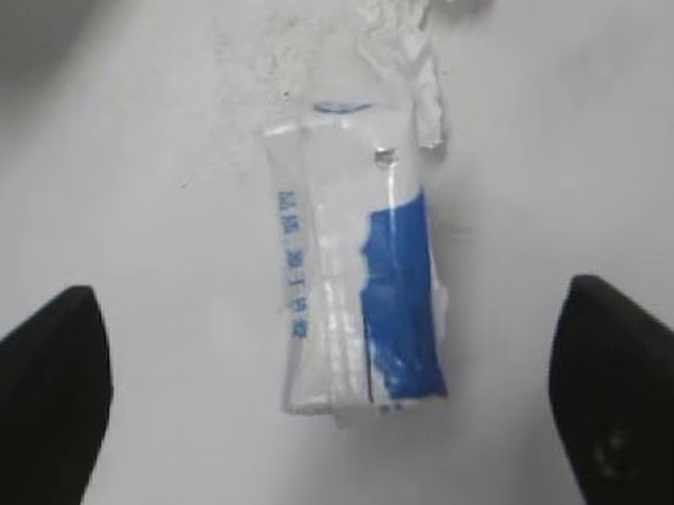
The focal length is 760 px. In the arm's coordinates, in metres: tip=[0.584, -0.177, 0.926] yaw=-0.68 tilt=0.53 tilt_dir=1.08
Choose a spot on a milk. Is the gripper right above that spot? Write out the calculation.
Milk: at (354, 293)
Where the gripper would land: (351, 325)
Gap right in the picture ~ 0.000 m
Gap up in the picture ~ 0.006 m
Picture right, in the arm's axes = (cos(yaw), sin(yaw)) = (cos(-0.68), sin(-0.68)) = (0.778, -0.629)
Picture up, in the arm's axes = (-sin(yaw), cos(yaw)) = (0.629, 0.778)
Move = gap right * picture right + gap up * picture up = 0.000 * (0.778, -0.629) + 0.006 * (0.629, 0.778) = (0.004, 0.005) m
New position = tip + move = (0.584, -0.177) + (0.004, 0.005) = (0.588, -0.172) m
Length of the move = sqrt(0.004**2 + 0.005**2) = 0.006 m
Lined up (within 0.02 m)? 0.006 < 0.02, so yes
